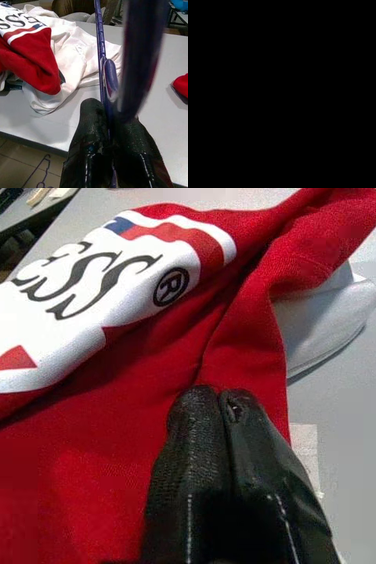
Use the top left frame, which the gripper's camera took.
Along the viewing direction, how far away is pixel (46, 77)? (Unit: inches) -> About 8.8 in from the camera.
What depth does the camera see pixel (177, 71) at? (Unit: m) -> It's about 0.394 m away.
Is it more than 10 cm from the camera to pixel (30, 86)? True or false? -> true
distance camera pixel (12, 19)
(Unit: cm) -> The depth is 26.0 cm.
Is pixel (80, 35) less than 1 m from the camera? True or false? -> true
